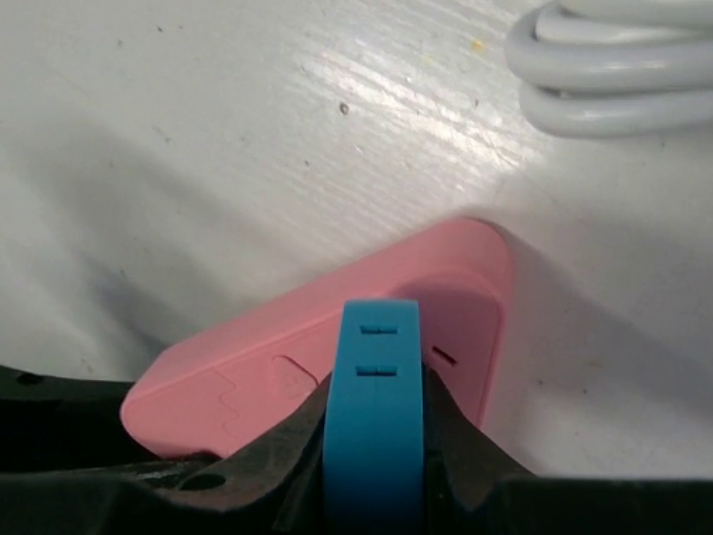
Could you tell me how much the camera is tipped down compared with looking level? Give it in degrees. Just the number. 50
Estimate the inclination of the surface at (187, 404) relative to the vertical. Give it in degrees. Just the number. 77
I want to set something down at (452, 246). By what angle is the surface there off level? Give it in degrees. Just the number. 81
